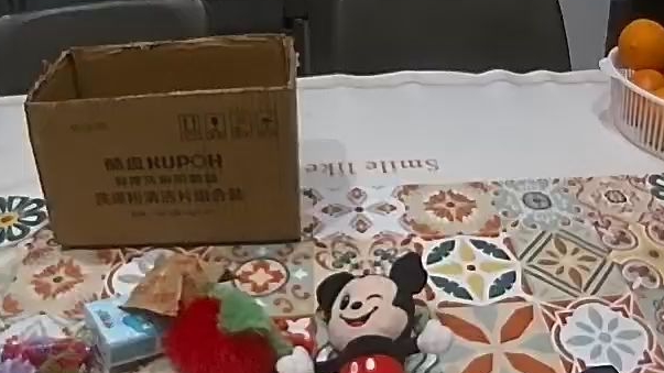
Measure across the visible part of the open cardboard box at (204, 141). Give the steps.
Real span ≈ 23.1 cm
Opposite edges: (32, 148), (299, 138)
Span in the image = sqrt((299 - 32)^2 + (148 - 138)^2) = 267 px
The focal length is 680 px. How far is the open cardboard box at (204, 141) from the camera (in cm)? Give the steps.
Distance from the camera = focal length * real span / span in the image = 680 * 23.1 / 267 = 58.8 cm
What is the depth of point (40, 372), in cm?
42.0
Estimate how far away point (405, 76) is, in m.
0.928
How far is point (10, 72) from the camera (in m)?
0.975
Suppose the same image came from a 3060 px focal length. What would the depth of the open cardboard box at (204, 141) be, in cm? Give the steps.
Distance from the camera = focal length * real span / span in the image = 3060 * 23.1 / 267 = 264.7 cm
